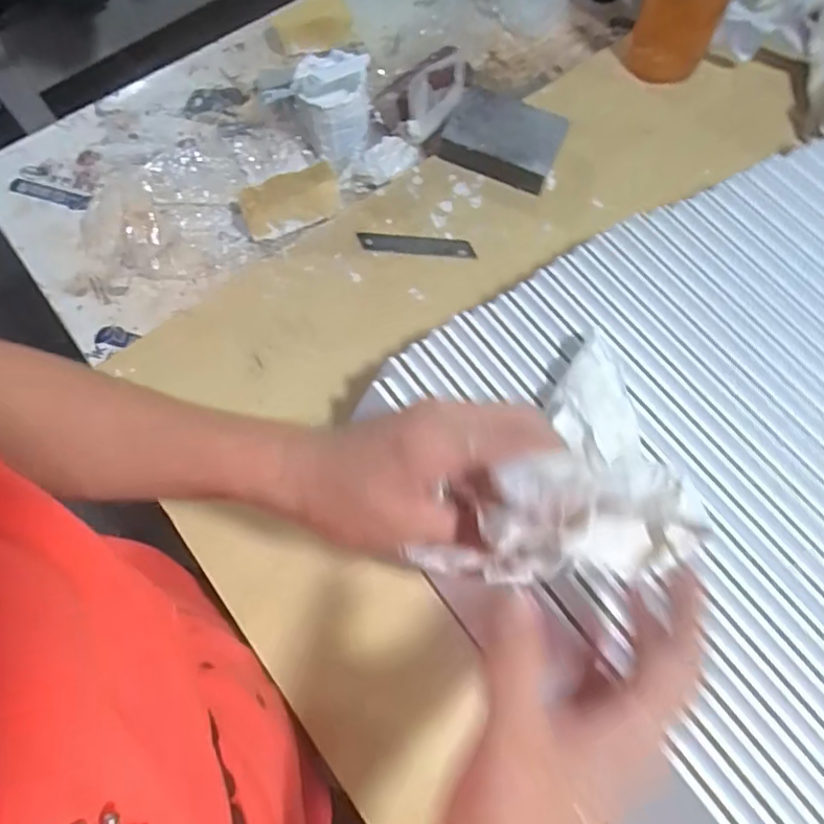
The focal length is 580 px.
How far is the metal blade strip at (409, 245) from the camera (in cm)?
49.9
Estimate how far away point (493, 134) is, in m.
0.51
